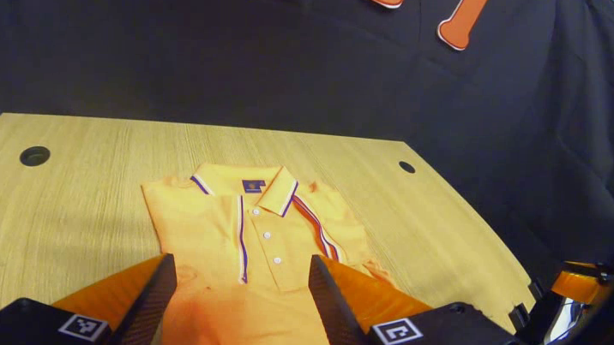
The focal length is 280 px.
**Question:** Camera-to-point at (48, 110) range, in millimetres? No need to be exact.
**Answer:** Approx. 343 millimetres.

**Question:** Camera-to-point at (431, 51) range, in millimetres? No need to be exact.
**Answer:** Approx. 589 millimetres.

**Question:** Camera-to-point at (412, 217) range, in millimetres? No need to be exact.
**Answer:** Approx. 536 millimetres.

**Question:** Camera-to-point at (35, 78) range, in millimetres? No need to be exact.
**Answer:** Approx. 286 millimetres.

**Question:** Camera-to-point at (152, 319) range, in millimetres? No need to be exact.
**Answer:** Approx. 92 millimetres.

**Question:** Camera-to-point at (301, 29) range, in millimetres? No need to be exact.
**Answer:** Approx. 448 millimetres.

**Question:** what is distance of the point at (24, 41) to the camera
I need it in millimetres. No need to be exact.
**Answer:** Approx. 223 millimetres.

